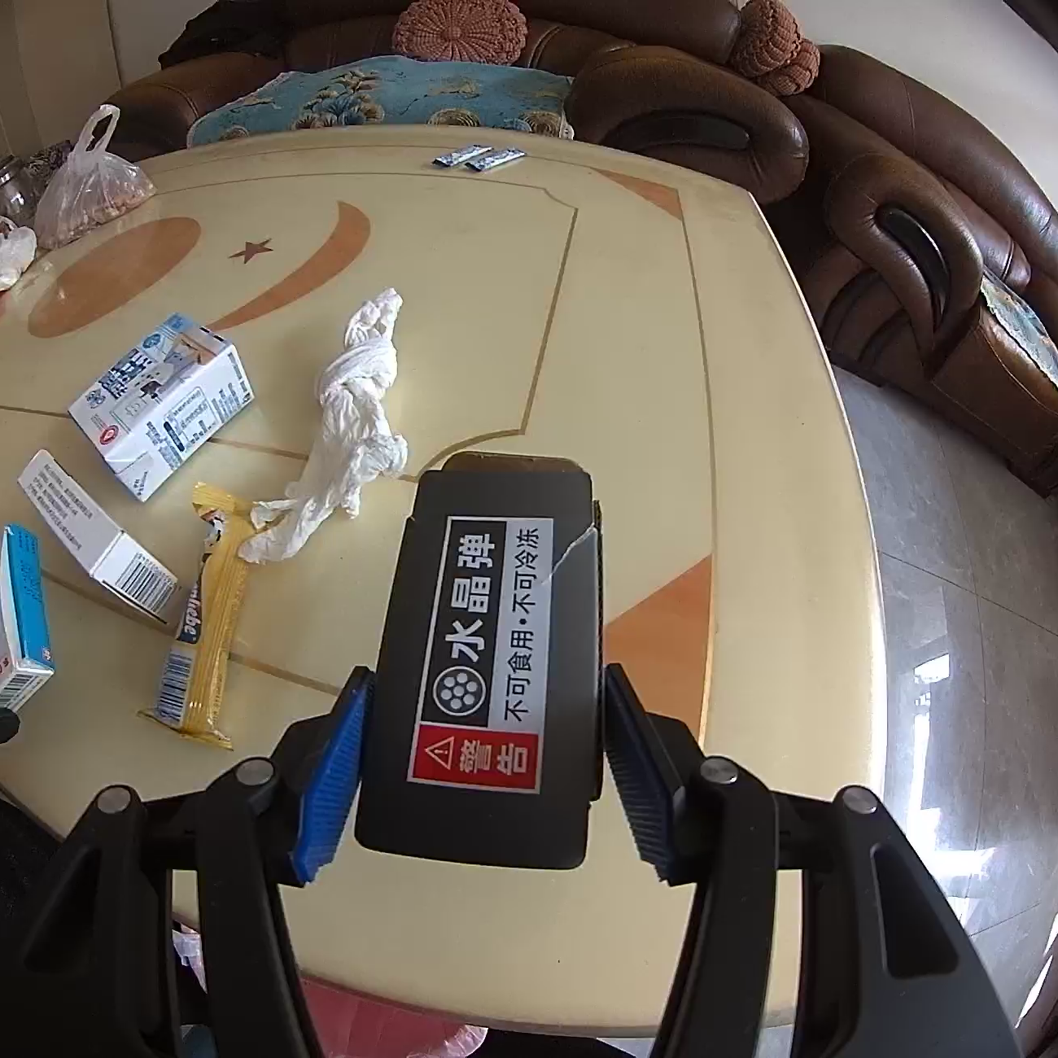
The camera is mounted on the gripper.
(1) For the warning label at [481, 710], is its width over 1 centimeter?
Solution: Yep
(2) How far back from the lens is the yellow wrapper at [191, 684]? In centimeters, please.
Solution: Approximately 15.4 centimeters
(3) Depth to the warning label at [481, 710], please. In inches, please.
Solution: Approximately 4.0 inches
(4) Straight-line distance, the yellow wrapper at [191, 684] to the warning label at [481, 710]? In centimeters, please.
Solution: Approximately 11.9 centimeters
